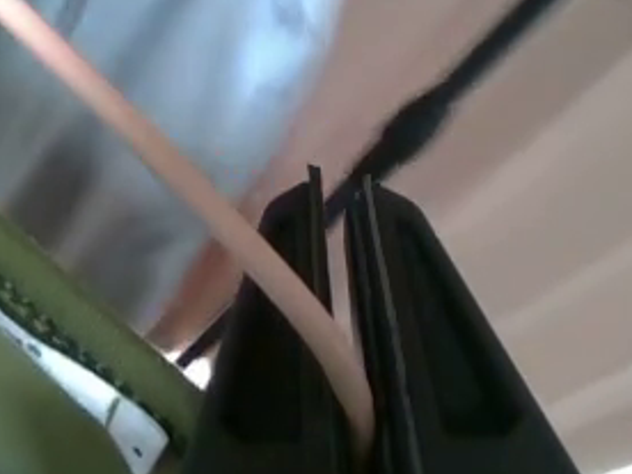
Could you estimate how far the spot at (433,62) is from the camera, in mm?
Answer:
734 millimeters
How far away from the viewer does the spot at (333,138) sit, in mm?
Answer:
821 millimeters
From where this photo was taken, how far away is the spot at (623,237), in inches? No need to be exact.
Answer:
36 inches
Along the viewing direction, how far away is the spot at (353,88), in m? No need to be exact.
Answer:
0.77 meters
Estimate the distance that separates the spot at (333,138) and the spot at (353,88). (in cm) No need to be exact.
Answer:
7 centimeters
